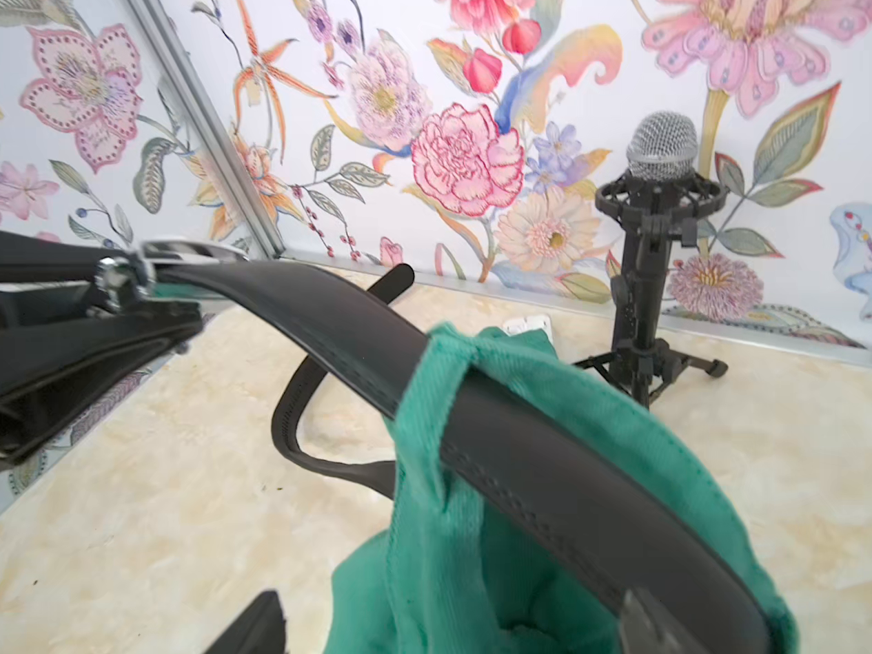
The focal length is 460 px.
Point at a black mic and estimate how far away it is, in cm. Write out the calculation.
Position in the image: (660, 149)
Endpoints: (652, 114), (652, 400)
Apparent span = 400 - 114 = 286 px
Real span ≈ 22.7 cm
Depth = focal length · real span / apparent span = 460 · 22.7 / 286 = 36.5 cm
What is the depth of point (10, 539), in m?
0.525
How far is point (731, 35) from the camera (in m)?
0.361
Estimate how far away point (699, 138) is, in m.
0.415
